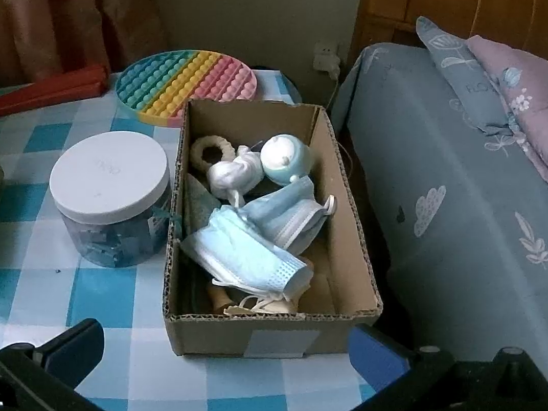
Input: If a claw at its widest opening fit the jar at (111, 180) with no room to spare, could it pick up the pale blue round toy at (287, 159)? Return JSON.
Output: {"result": "yes"}
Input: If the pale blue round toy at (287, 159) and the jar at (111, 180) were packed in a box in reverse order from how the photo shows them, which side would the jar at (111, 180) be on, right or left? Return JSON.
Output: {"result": "right"}
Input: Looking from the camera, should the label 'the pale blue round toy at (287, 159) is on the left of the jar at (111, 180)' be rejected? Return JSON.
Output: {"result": "yes"}
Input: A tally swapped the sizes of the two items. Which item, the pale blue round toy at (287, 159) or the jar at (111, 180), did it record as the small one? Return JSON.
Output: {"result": "the jar"}
